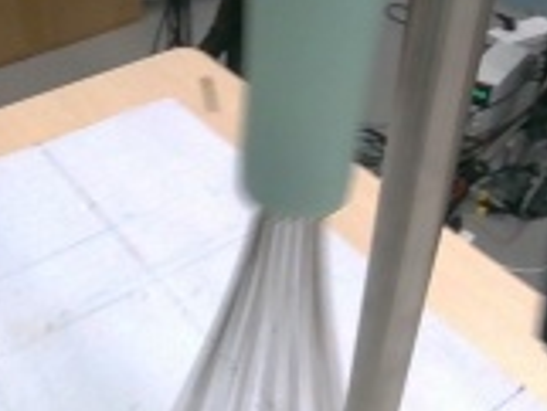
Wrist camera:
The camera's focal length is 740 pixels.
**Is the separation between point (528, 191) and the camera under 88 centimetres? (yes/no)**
no

